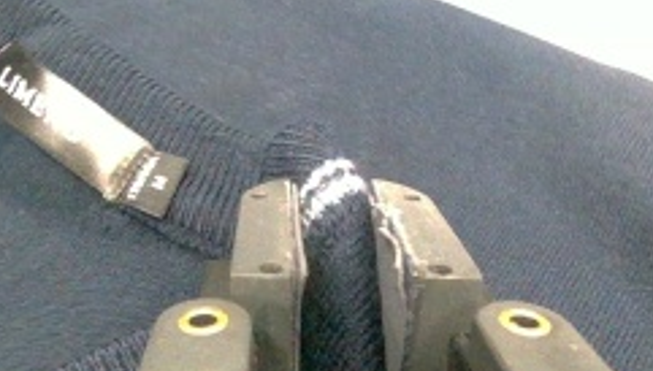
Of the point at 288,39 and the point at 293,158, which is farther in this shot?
the point at 288,39

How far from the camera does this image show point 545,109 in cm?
20.4

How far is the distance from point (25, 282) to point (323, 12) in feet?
0.503

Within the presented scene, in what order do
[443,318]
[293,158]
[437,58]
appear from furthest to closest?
[437,58] → [293,158] → [443,318]

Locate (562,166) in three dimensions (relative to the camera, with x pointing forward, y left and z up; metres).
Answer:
(0.188, -0.072, 0.006)

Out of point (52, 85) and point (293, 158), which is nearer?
point (293, 158)

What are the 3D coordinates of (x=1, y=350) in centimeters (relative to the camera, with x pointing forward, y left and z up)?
(13.1, 7.6, -3.9)

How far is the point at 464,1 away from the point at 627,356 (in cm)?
18.0

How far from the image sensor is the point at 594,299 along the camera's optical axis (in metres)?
0.159

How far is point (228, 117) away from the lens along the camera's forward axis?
20.1 cm

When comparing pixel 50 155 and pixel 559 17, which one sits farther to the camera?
pixel 559 17

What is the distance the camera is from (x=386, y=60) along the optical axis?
0.733 feet

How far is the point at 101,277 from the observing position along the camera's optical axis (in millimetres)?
153

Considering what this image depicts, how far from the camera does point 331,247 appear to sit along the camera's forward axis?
110 mm

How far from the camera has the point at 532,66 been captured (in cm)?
21.7

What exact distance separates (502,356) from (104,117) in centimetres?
13.8

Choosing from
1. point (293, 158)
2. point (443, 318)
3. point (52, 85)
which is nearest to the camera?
point (443, 318)

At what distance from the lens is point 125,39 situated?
227 millimetres

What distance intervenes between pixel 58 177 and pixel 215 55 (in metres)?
0.079

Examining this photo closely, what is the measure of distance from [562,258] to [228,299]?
0.116 metres

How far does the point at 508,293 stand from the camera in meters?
0.159

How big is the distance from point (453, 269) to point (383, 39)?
0.534ft

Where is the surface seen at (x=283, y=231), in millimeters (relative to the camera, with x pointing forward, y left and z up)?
(93, 7, -7)
